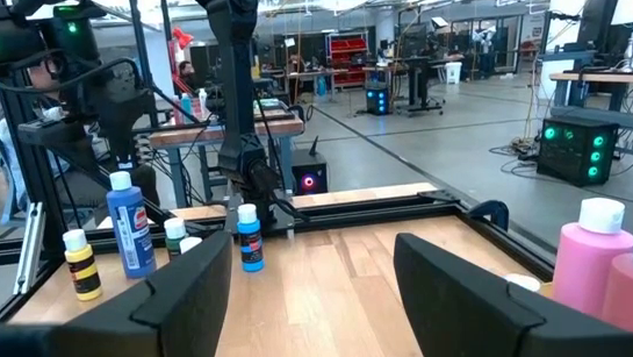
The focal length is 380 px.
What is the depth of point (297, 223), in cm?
68.9
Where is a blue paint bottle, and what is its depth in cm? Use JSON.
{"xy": [127, 209], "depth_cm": 55.0}
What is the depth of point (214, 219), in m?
0.74
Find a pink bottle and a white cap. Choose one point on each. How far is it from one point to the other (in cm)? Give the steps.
Pink bottle: pixel (594, 240), depth ≈ 30.7 cm
White cap: pixel (602, 211), depth ≈ 30.7 cm
Offset in the image plane ≈ 2.5 cm
Depth offset = 30.7 − 30.7 = 0.0 cm
Total distance = √(offset in the image plane² + depth offset²) = √(2.5² + 0.0²) = 2.5 cm
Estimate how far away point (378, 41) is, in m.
5.52
